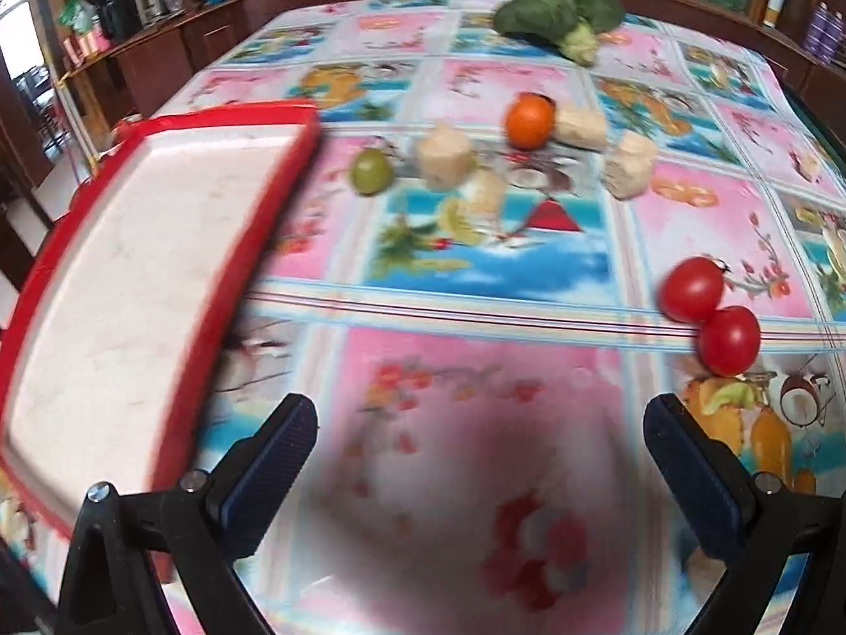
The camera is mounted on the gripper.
[request] the red-rimmed white tray at (176, 244) or the red tomato at (732, 337) nearer to camera
[reply] The red tomato.
[request] narrower than 4 centimetres, the green fruit at (372, 172)? Yes or no?
[reply] Yes.
